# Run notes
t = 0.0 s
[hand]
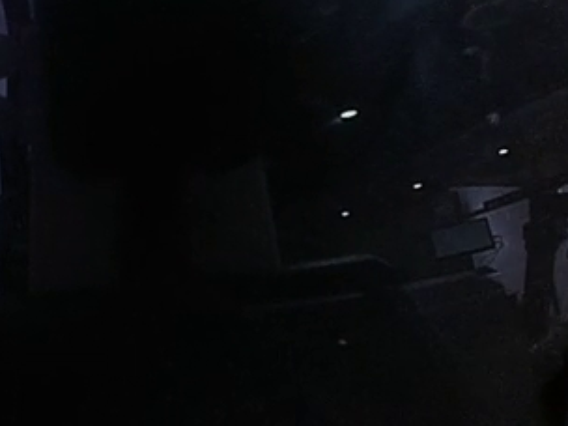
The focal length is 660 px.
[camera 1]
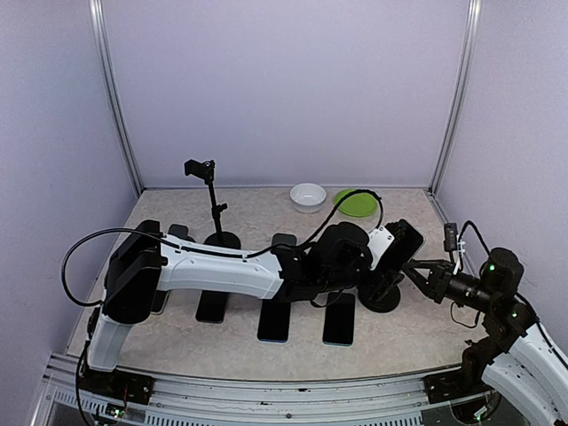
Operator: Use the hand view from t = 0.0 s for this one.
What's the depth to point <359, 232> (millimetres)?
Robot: 54 millimetres from the camera.
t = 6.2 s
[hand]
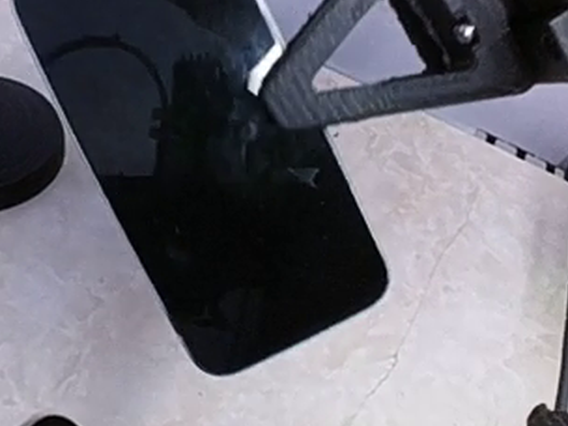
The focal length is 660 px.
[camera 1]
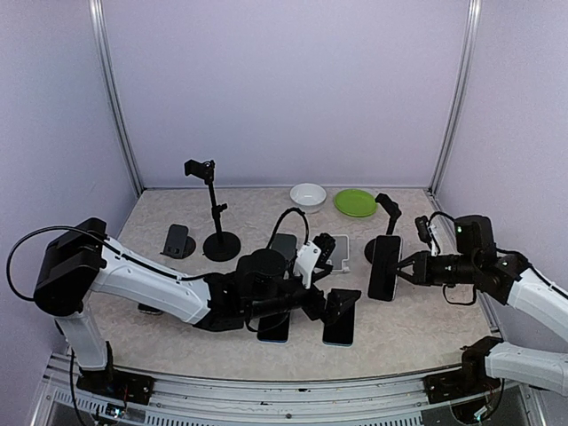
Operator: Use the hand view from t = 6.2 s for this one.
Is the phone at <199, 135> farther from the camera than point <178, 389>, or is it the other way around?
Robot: Point <178, 389> is further.
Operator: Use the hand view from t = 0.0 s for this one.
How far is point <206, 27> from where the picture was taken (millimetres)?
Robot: Roughly 46 millimetres from the viewpoint.
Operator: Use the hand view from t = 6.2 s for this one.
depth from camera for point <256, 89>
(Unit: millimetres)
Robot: Maybe 189 millimetres.
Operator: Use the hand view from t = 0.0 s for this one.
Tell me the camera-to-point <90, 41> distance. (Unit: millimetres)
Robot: Close to 46 millimetres.
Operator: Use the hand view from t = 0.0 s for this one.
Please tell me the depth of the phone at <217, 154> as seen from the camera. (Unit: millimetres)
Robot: It's about 50 millimetres away.
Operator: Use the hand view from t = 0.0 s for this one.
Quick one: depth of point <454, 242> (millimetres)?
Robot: I'd say 55 millimetres.
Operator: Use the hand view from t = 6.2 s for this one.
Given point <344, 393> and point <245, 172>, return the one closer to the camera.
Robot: Pretty sure it's point <245, 172>.
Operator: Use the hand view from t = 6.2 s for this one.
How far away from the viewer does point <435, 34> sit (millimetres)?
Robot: 193 millimetres or so.
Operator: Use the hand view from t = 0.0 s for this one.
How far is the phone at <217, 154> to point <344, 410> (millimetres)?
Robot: They're about 27 millimetres apart.
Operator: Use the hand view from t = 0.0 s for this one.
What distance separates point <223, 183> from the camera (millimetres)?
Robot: Depth: 51 millimetres.
